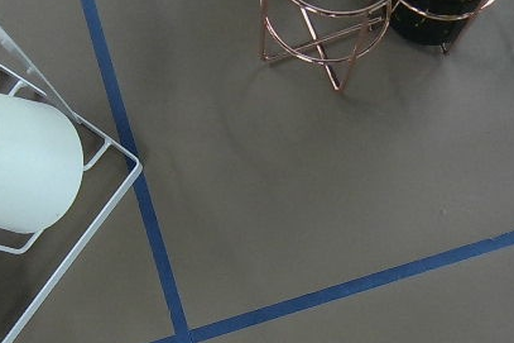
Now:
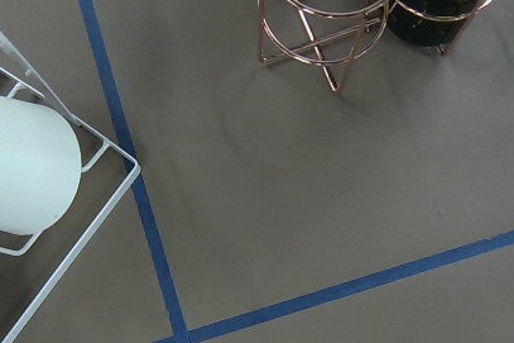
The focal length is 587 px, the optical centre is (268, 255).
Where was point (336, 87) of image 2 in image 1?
[338, 86]
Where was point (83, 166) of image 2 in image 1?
[85, 164]
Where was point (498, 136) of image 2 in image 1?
[500, 135]
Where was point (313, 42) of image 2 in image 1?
[316, 41]
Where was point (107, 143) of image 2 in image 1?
[109, 142]
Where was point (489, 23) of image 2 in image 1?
[492, 22]
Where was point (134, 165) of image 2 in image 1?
[136, 163]
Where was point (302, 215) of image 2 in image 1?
[304, 214]
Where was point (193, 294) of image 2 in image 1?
[195, 293]
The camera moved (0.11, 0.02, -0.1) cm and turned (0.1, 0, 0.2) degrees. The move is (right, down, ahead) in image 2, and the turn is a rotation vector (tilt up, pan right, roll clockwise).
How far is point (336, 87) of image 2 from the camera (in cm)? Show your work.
In image 1: (338, 86)
Lens distortion: small
Without the rotation = (338, 86) rotated by (-0.1, 0, -0.2) degrees = (337, 87)
Shift in x = 337 - 336 = 1 px, too small to triangulate
Depth by eye: about 44.8 cm
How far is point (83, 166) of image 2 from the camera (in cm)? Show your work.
In image 1: (85, 164)
Lens distortion: small
Without the rotation = (85, 164) rotated by (-0.1, 0, -0.2) degrees = (85, 166)
Shift in x = 85 - 83 = 2 px, too small to triangulate
Depth by eye: about 43.4 cm
